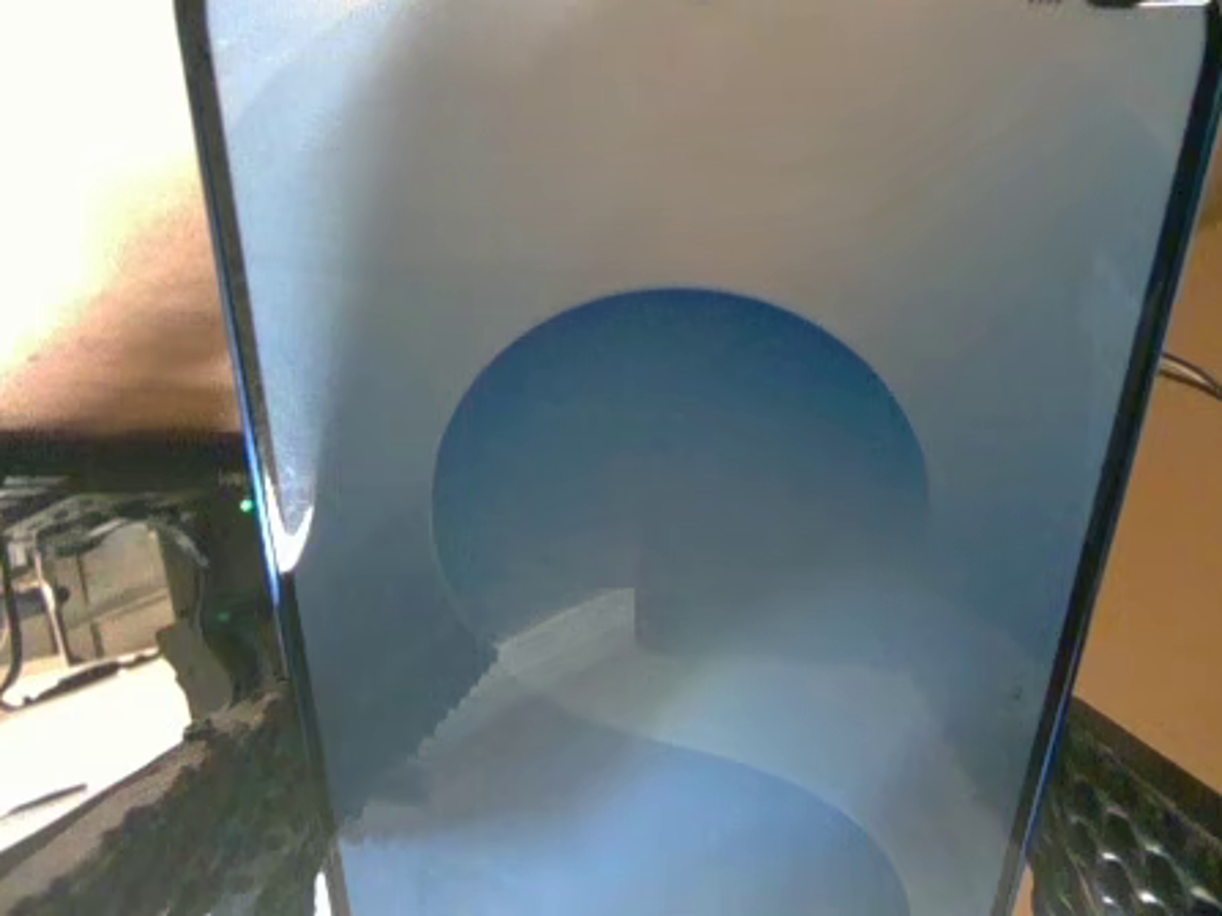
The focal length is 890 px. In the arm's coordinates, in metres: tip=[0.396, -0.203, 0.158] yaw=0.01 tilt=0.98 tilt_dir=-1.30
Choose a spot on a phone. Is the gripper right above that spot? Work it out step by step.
Phone: at (706, 209)
Going straight down, the gripper lands at: (685, 739)
Offset right in the image ≈ 0.017 m
Offset up in the image ≈ 0.035 m
Image right, in the arm's axes = (cos(yaw), sin(yaw)) = (cos(0.01), sin(0.01)) = (1.000, 0.010)
Image up, in the arm's axes = (-sin(yaw), cos(yaw)) = (-0.010, 1.000)
Move = offset right × image right + offset up × image up = 0.017 × (1.000, 0.010) + 0.035 × (-0.010, 1.000) = (0.017, 0.035) m
Goal = tip + move = (0.396, -0.203) + (0.017, 0.035) = (0.413, -0.168) m
Distance to move = √(0.017² + 0.035²) = 0.039 m
Lined up (within 0.02 m)? 0.039 ≥ 0.02, so no
